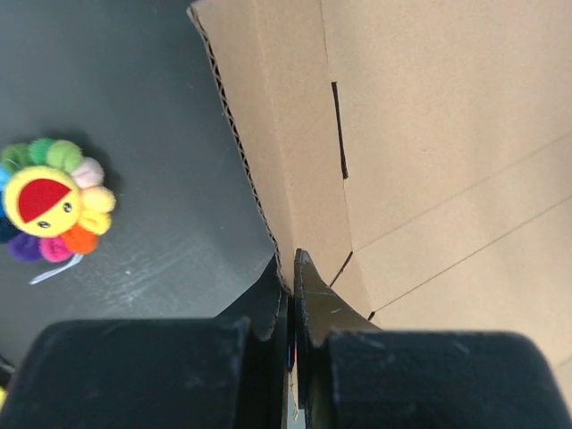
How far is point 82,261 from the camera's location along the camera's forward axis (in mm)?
220

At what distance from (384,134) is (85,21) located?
19.2 cm

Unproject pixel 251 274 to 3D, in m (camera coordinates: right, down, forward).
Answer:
(-0.028, 0.043, 0.254)

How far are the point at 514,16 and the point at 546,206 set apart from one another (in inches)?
6.61

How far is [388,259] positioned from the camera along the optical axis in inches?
10.53

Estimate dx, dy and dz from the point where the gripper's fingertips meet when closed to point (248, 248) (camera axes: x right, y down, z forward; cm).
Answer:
(-3.1, 0.5, 10.0)

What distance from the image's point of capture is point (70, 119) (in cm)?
20.1

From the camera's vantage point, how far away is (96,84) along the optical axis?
201mm

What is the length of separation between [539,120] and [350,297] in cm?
21.2

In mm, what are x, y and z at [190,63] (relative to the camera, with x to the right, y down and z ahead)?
(-61, -93, 213)

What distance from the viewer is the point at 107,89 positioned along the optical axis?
0.666 ft

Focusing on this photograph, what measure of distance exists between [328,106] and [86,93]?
5.61 inches

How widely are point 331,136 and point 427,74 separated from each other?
0.282ft

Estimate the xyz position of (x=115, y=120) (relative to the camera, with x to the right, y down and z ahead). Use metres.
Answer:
(-0.105, -0.057, 0.208)

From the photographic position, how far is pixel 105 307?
230 mm

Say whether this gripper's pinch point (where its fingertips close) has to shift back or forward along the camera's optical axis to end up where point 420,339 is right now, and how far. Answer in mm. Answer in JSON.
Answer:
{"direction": "back", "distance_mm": 117}

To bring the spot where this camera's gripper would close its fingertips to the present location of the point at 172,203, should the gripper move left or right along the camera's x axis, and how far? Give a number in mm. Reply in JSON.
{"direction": "left", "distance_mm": 78}

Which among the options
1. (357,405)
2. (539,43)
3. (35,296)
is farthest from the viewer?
(539,43)

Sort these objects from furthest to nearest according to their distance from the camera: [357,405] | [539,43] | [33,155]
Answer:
[539,43]
[33,155]
[357,405]

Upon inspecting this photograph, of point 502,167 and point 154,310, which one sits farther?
point 502,167

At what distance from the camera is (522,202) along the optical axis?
0.305 metres

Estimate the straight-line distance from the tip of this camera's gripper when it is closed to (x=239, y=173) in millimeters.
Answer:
105

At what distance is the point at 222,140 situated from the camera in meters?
0.228

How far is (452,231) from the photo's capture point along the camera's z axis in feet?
0.935

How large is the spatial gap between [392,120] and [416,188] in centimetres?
5.4

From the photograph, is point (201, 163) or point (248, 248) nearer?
point (201, 163)
